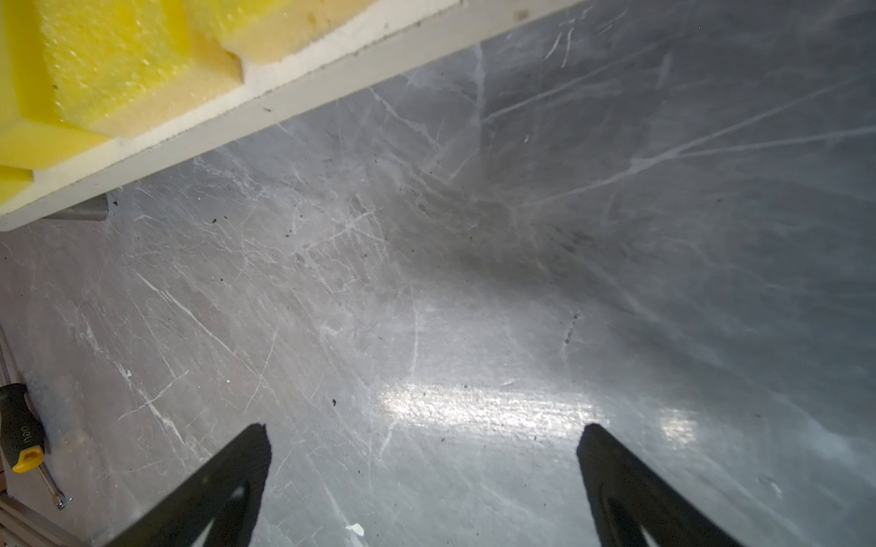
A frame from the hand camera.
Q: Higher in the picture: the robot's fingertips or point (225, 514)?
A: The robot's fingertips are higher in the picture.
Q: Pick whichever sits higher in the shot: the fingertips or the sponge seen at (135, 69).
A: The sponge seen at (135, 69) is higher in the shot.
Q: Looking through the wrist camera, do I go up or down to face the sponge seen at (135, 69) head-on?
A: Up, as the camera sees it.
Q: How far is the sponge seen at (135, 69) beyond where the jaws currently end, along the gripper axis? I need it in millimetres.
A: Still 43 mm.
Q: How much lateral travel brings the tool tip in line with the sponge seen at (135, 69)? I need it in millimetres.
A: Looks like 83 mm left.
